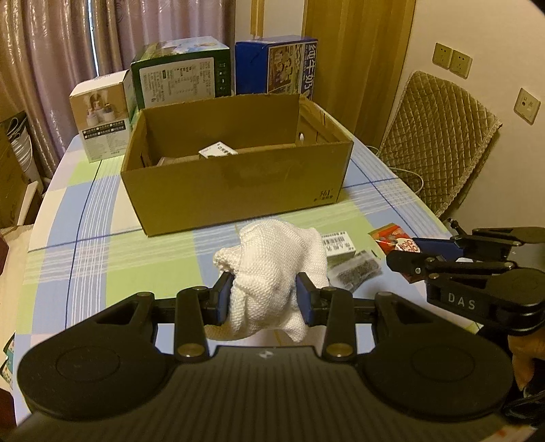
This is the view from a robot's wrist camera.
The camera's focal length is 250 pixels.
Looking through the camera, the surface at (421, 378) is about 43 millimeters away.
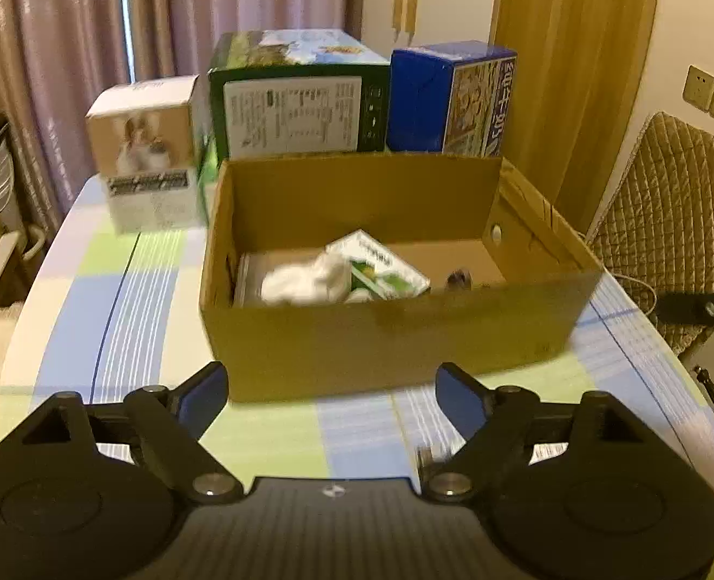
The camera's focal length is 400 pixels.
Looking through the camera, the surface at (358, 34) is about 1248 millimeters away.
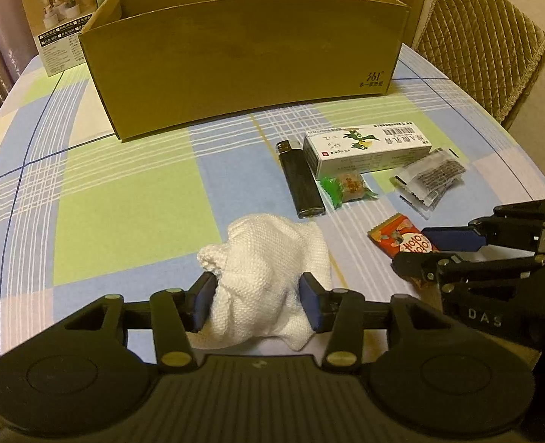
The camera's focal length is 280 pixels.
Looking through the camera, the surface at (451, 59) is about 671 millimeters away.
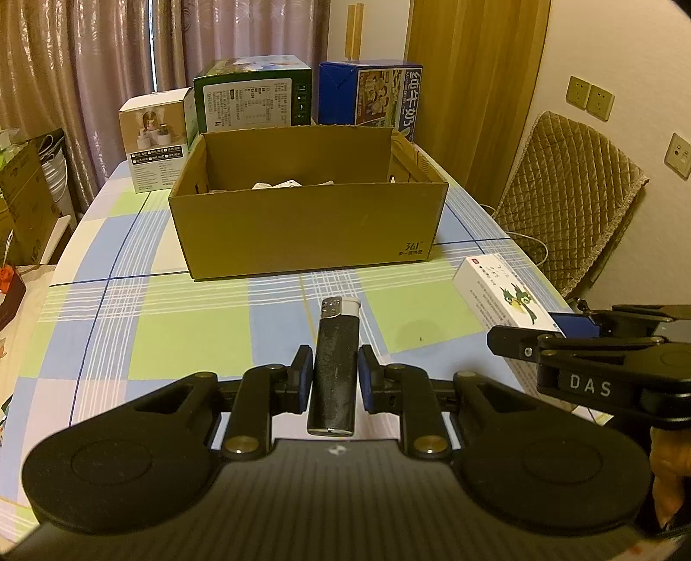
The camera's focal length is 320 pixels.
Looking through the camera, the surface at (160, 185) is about 567 millimeters away.
